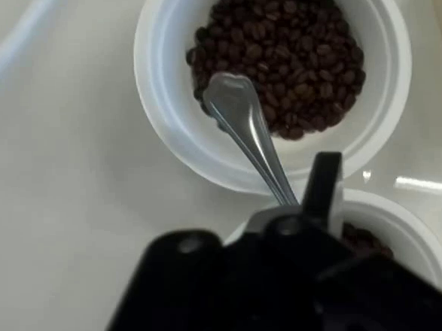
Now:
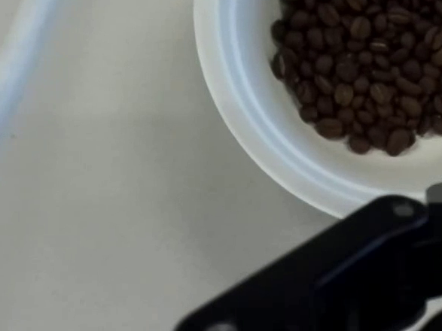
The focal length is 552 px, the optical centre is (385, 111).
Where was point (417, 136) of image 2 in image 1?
[268, 132]
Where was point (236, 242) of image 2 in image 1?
[130, 178]
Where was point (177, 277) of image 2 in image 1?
[83, 192]
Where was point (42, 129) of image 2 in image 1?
[16, 73]
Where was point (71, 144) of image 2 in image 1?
[34, 87]
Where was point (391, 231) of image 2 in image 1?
on the gripper
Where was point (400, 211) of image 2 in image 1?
on the gripper
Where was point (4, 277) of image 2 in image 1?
out of view
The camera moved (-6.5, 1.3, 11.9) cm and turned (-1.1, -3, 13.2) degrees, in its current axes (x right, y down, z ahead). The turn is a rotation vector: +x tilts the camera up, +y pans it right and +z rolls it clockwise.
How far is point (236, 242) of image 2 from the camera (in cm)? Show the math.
Match in image 1: (130, 178)
Lens distortion: small
Corrected for the turn = (130, 178) rotated by (1.1, 3, -13.2) degrees = (185, 218)
Parallax in x = 185 - 236 = -51 px
Pixels from centre = 185 - 385 = -200 px
Depth = (focal length · move right - pixels from centre · move ahead) / parallax = (552 · (-6.5) - (-200) · 11.9) / (-51) = (-3588 - (-2380)) / (-51) = -1208 / (-51) = 23.7 cm
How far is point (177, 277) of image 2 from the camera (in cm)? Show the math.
Match in image 1: (83, 192)
Lens distortion: small
Corrected for the turn = (83, 192) rotated by (1.1, 3, -13.2) degrees = (145, 241)
Parallax in y = 241 - 277 = -36 px
Pixels from centre = 241 - 111 = 130 px
Depth = (focal length · move down - pixels from centre · move ahead) / parallax = (552 · 1.3 - 130 · 11.9) / (-36) = (717.6 - 1547) / (-36) = -829.4 / (-36) = 23.0 cm
